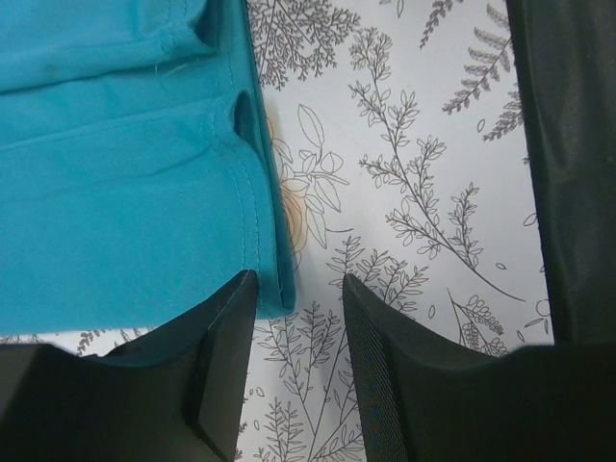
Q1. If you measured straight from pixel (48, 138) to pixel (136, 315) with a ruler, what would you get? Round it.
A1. 0.10 m

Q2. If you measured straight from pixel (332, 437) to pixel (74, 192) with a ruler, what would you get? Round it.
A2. 0.17 m

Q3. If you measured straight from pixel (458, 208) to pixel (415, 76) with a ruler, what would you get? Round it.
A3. 0.06 m

